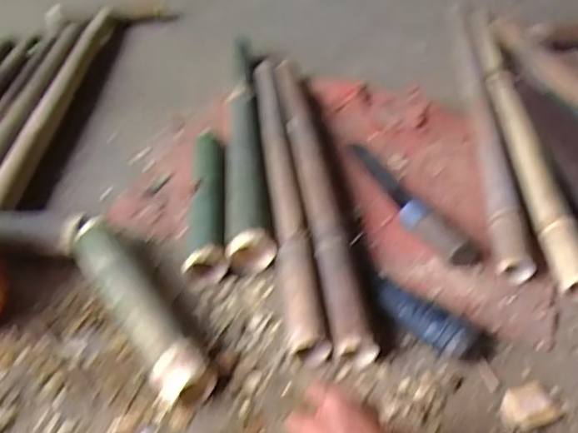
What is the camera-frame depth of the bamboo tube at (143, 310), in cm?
60.0
